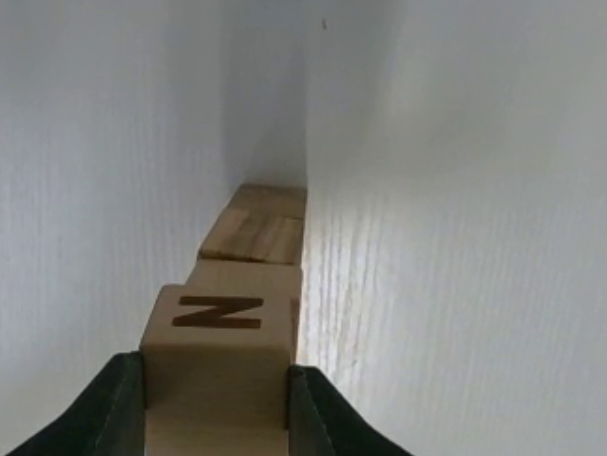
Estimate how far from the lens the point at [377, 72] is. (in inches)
Around 12 in
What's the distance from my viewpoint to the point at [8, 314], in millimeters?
Around 338 mm
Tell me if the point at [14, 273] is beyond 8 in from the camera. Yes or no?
Yes
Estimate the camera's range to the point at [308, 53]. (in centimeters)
Around 31 cm
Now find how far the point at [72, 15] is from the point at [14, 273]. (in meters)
Around 0.12 m
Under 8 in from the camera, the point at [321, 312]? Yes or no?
No
